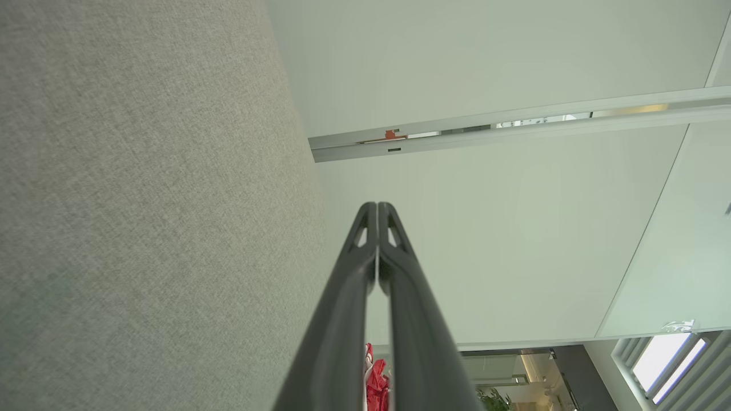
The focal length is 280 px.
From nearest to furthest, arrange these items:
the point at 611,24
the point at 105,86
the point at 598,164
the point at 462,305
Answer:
the point at 105,86 → the point at 611,24 → the point at 598,164 → the point at 462,305

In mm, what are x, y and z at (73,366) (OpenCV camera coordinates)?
(-135, 79, 119)

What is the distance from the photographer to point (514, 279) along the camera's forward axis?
955 mm

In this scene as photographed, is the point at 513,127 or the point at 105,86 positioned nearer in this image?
the point at 105,86

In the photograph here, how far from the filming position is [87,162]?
5.12 inches

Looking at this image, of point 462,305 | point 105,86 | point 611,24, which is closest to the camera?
point 105,86

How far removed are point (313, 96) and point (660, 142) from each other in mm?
892

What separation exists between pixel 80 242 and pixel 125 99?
3.17 inches

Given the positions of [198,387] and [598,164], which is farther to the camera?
[598,164]

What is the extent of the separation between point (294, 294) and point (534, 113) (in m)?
0.678

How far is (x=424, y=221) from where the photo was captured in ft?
2.837

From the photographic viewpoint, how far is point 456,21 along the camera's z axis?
591 millimetres

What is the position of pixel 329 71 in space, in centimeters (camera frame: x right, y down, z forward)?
(-8.5, -30.1, 66.7)

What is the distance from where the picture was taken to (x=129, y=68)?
0.505 ft

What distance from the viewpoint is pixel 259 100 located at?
292 millimetres

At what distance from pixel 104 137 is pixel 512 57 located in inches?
28.35

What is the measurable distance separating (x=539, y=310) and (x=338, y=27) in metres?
1.151

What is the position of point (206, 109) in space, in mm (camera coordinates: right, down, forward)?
(-122, -66, 211)

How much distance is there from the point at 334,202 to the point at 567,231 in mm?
716

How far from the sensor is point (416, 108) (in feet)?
2.280

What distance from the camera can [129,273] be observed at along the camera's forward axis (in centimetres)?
14.7

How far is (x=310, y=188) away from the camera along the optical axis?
1.387 ft

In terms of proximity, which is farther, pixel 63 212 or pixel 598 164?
pixel 598 164
